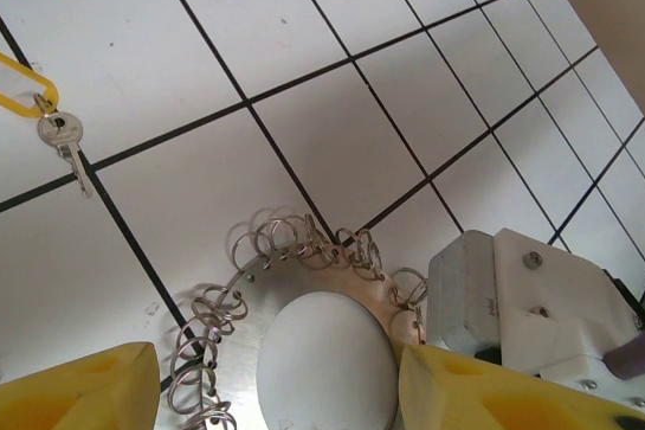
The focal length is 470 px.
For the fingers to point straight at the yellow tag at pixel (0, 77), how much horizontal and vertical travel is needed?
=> 12.5 centimetres left / 2.7 centimetres up
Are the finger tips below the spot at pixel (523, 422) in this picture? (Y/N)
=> N
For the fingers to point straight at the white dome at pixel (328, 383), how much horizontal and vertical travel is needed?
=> 2.7 centimetres right / 12.0 centimetres down
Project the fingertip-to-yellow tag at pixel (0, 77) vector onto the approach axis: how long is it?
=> ~14.2 centimetres
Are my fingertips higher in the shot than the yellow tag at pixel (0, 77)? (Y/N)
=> N
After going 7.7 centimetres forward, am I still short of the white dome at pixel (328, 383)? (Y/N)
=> Y
